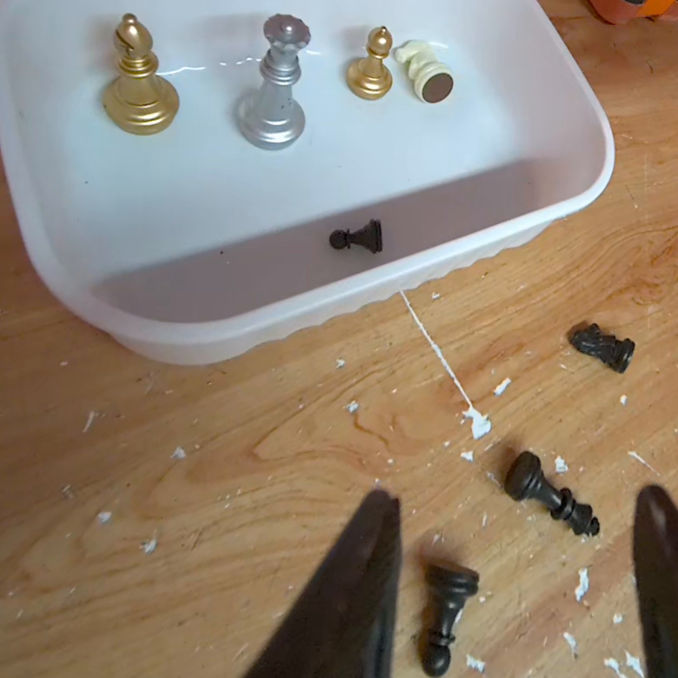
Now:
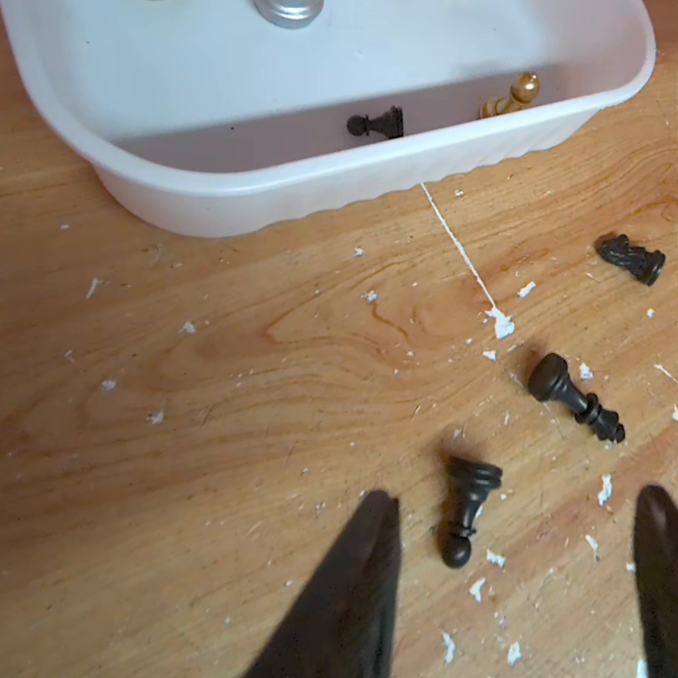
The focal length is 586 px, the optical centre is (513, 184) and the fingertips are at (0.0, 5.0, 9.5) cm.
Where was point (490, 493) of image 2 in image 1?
[468, 599]
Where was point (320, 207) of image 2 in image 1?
[302, 325]
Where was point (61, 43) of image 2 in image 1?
[60, 188]
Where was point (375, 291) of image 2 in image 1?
[356, 401]
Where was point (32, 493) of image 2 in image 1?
[32, 630]
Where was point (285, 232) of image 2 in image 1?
[270, 351]
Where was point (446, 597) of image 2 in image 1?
out of view
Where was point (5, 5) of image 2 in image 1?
[12, 182]
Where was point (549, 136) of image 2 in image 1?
[520, 237]
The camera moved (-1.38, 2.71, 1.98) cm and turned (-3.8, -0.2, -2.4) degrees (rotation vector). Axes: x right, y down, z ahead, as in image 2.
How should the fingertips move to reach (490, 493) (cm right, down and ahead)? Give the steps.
Same point in image 1: (468, 599)
Lens distortion: small, but non-square pixels can throw off triangulation
Depth ≈ 22.2 cm
Right of the camera ≈ -0.9 cm
Down from the camera ≈ 11.0 cm
From the fingertips = (right, down, depth) - fingertips = (-0.9, 11.0, 22.2) - (0.0, 5.0, 9.5) = (-0.9, 6.0, 12.7) cm
If I closed now, would that point be between the fingertips? no
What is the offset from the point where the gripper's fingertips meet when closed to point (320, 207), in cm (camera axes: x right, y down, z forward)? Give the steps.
Same point in image 1: (302, 325)
Lens distortion: small, but non-square pixels can throw off triangulation
Depth ≈ 22.3 cm
Right of the camera = (x - centre x) * depth / focal length = (320 - 513) * 22.3 / 586 = -7.3 cm
Down from the camera = (y - centre y) * depth / focal length = (207 - 184) * 22.3 / 586 = 0.9 cm
From the fingertips = (right, down, depth) - fingertips = (-7.3, 0.9, 22.3) - (0.0, 5.0, 9.5) = (-7.3, -4.1, 12.8) cm
If I closed now, would that point be between the fingertips? no
